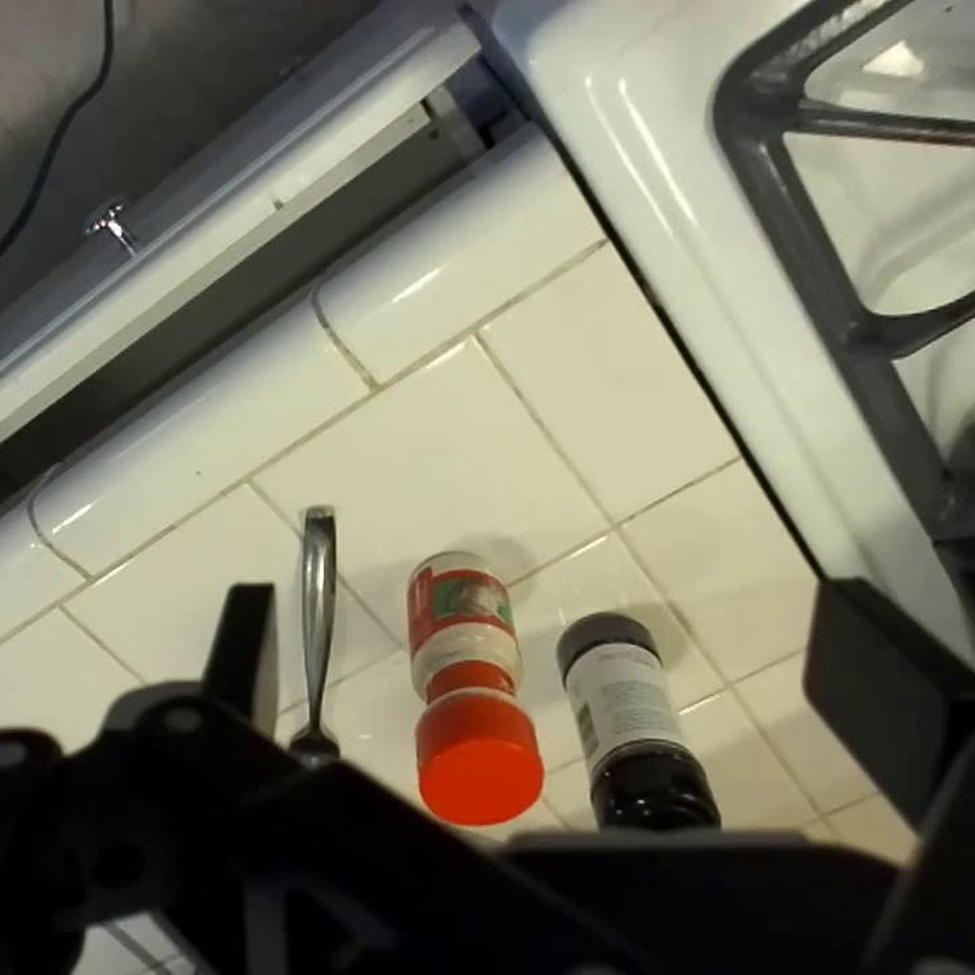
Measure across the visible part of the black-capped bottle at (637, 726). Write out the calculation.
Physical size: about 3.8 cm
Edges: (583, 746), (675, 713)
Size in pixels = sqrt((675 - 583)^2 + (746 - 713)^2) = 98 px
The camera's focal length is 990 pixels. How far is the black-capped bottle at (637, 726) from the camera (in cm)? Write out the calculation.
Depth = focal length * physical size / size in pixels = 990 * 3.8 / 98 = 38.4 cm
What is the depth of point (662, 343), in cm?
38.0
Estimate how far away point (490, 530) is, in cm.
42.2
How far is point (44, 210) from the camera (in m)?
1.260
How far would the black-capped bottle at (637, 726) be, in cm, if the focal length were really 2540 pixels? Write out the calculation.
Depth = focal length * physical size / size in pixels = 2540 * 3.8 / 98 = 98.5 cm
